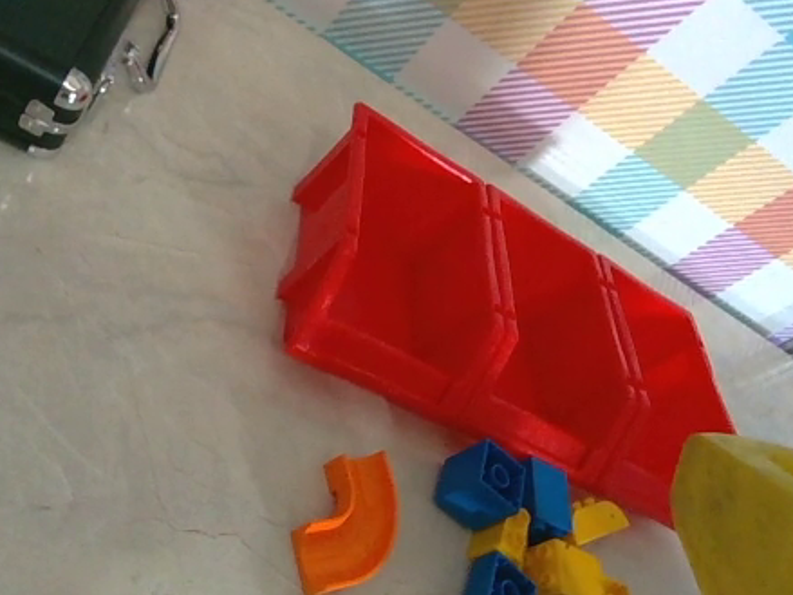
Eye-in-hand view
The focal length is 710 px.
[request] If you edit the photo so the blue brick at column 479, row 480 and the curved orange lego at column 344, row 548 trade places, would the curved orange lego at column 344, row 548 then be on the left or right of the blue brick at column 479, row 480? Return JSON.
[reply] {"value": "right"}
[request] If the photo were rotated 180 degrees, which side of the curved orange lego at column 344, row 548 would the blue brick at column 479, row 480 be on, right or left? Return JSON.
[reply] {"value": "left"}
